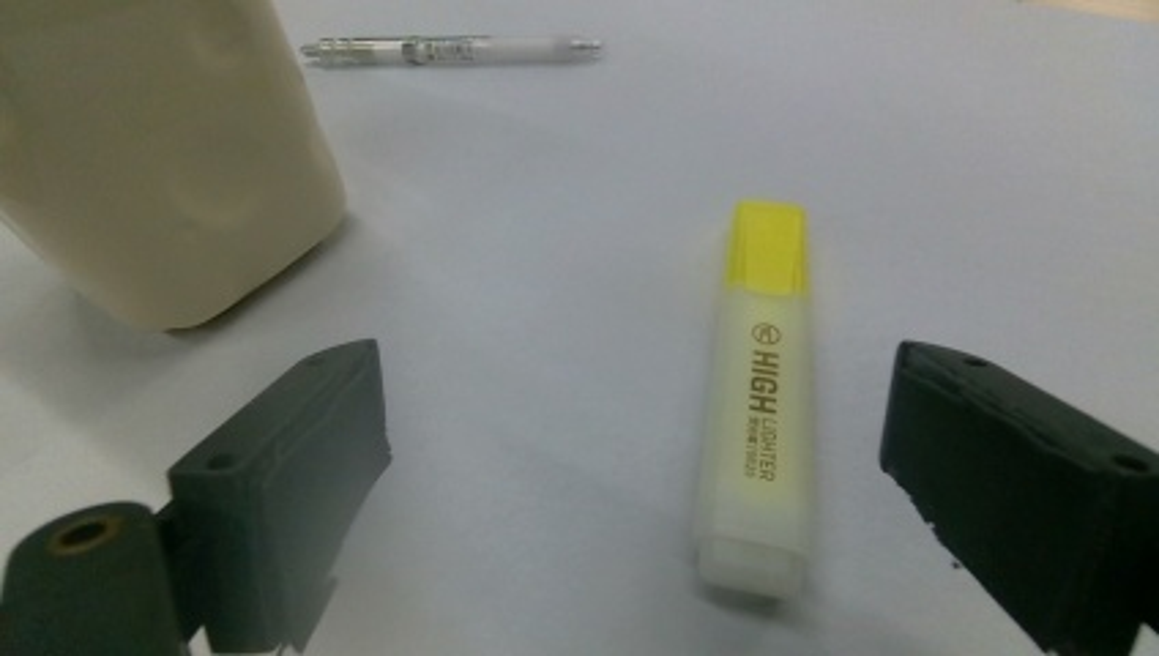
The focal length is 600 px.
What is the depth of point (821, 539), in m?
0.136
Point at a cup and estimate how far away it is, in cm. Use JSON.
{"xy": [151, 151], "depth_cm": 14.3}
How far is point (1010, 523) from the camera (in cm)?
7.2
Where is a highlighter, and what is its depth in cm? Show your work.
Position in the image: (758, 397)
Edge pixels: (710, 396), (811, 402)
Apparent size = sqrt((811 - 710)**2 + (402 - 396)**2) = 101 px
Actual size ~ 2.4 cm
Distance = focal length * actual size / apparent size = 600 * 2.4 / 101 = 14.3 cm
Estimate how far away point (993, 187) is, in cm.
21.0
